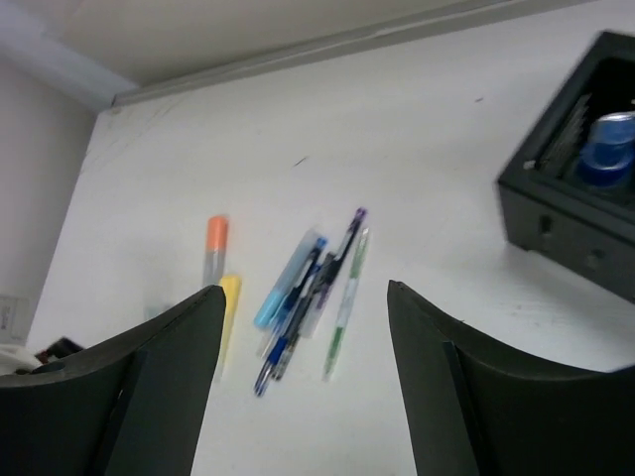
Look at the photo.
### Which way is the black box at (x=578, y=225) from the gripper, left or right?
right

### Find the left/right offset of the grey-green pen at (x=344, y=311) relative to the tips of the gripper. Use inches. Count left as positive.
-1.2

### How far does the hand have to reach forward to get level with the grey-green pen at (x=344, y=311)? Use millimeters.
111

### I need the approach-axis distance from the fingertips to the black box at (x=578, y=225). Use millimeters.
54

